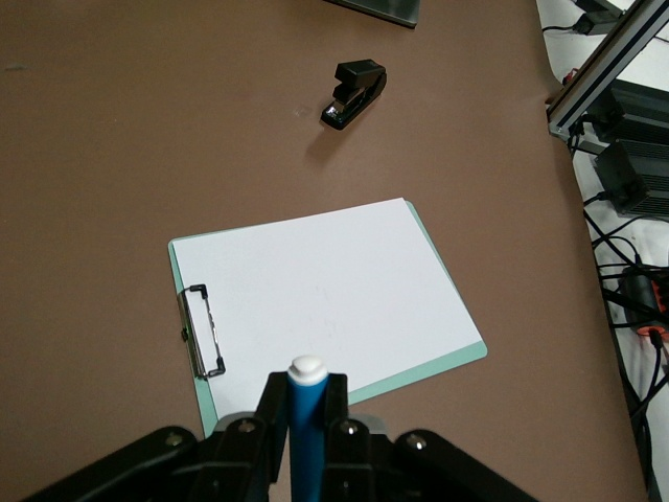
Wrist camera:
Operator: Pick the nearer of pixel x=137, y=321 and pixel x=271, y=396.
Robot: Pixel x=271, y=396.
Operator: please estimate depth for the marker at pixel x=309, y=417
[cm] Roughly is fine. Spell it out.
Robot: Fifteen centimetres.
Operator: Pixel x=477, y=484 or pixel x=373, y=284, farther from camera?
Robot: Pixel x=373, y=284.
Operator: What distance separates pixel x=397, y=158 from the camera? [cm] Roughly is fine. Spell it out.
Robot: Fifty-nine centimetres.
